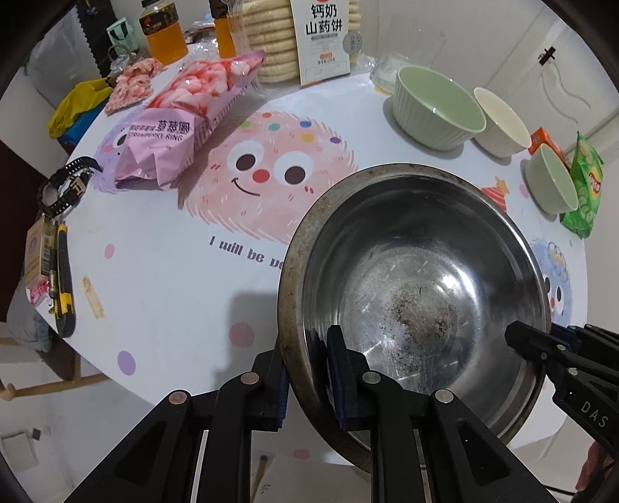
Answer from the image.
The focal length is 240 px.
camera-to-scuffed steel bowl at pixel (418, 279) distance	15.7 centimetres
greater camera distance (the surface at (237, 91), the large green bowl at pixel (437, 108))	the large green bowl at pixel (437, 108)
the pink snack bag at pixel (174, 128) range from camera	15.2 centimetres
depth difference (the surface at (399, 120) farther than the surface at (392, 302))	7.0 centimetres
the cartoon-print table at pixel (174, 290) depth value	18.5 centimetres
